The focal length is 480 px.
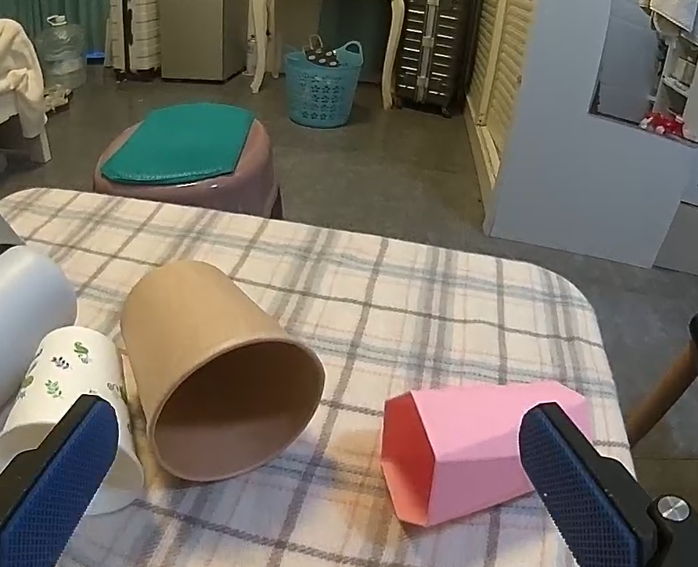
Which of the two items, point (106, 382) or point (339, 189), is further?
point (339, 189)

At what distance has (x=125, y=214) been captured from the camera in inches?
16.32

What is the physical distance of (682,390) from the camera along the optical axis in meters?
0.502

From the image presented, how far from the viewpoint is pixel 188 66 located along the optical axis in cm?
245.7

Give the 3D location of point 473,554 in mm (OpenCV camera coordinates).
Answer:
(63, 134, 207)

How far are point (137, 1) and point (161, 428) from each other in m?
2.795

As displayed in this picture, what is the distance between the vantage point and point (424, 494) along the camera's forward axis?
20.7 cm

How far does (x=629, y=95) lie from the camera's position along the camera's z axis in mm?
1123

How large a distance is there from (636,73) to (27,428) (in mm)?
1459

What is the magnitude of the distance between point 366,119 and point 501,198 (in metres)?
1.052

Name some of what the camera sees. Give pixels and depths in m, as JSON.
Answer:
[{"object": "pink cup", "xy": [478, 449], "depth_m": 0.192}, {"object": "tan cup", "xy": [228, 375], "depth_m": 0.268}]

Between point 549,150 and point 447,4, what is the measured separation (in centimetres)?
121.2

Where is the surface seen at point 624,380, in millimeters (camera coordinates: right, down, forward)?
(668, 240, 1021)

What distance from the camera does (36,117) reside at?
4.630 ft

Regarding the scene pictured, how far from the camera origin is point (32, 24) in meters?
2.642

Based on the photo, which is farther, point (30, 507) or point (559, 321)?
point (559, 321)

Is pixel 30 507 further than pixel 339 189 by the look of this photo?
No

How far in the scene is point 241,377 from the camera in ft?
0.872
